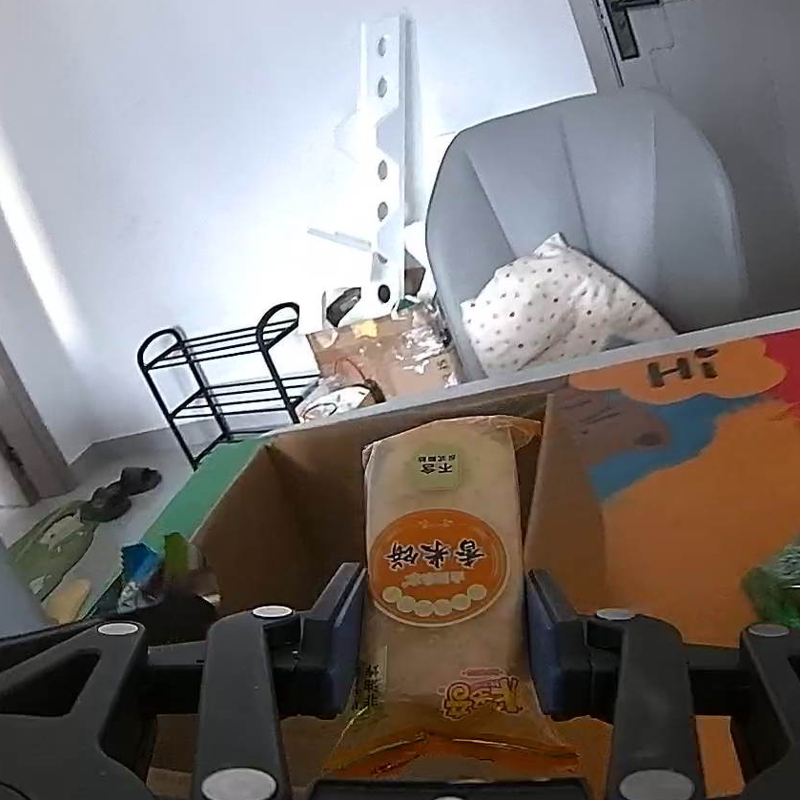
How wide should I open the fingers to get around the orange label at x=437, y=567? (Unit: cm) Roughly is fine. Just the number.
3
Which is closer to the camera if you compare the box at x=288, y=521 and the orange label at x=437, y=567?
orange label
